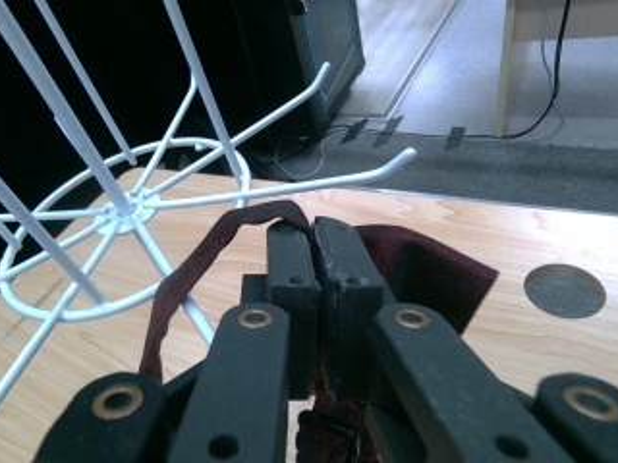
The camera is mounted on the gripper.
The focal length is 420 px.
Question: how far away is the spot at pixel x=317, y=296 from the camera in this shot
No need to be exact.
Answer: 8 cm

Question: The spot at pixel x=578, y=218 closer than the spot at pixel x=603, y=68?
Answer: yes

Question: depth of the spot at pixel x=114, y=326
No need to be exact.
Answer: 39 cm

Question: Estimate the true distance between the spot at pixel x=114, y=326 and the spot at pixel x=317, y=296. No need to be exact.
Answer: 37 cm

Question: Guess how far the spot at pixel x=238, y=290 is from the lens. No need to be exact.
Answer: 38 cm

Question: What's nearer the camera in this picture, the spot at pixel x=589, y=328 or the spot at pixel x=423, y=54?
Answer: the spot at pixel x=589, y=328

